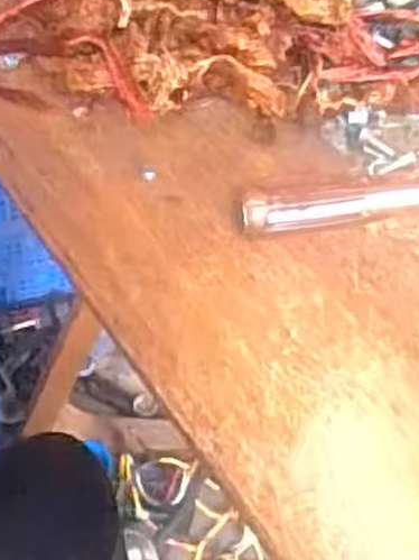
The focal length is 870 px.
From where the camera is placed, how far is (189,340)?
38.6cm

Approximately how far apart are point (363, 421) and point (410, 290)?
0.257 ft

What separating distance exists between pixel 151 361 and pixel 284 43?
0.684ft

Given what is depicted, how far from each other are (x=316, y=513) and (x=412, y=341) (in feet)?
0.313

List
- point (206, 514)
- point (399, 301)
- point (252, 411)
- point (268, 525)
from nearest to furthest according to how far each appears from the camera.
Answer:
1. point (268, 525)
2. point (252, 411)
3. point (399, 301)
4. point (206, 514)

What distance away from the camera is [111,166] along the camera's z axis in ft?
1.511

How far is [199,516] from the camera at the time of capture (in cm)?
108.7

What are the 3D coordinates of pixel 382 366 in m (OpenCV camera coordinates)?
(0.075, 0.037, 0.379)

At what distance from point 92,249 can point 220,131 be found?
11.1 cm

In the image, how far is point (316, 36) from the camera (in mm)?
488

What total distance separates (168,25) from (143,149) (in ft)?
0.265

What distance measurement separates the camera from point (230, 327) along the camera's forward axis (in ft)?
1.284

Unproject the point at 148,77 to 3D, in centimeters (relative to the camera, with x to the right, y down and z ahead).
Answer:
(-3.4, -11.3, 47.6)

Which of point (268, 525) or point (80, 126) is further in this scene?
point (80, 126)

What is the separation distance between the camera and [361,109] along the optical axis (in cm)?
48.6

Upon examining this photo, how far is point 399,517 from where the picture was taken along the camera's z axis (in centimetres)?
33.3

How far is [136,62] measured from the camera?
473mm

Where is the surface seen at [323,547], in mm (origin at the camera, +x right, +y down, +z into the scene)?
(41, 95, 323)

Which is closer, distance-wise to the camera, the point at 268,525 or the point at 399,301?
the point at 268,525

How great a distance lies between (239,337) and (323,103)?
15.9cm

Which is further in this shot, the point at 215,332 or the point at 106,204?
the point at 106,204

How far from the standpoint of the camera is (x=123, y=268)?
41.2 cm

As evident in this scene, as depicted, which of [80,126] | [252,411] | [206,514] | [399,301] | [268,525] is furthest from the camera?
[206,514]
